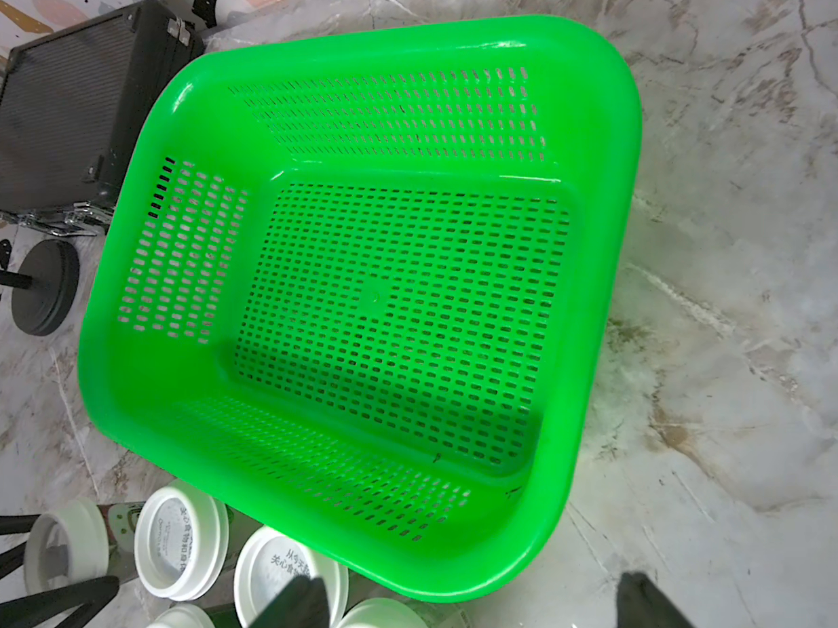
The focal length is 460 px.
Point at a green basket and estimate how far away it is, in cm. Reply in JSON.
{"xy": [347, 310], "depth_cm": 36.1}
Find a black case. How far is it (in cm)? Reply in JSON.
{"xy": [89, 78], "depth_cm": 49.0}
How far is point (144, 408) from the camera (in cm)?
33.2
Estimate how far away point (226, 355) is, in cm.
40.8
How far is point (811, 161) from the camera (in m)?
0.254
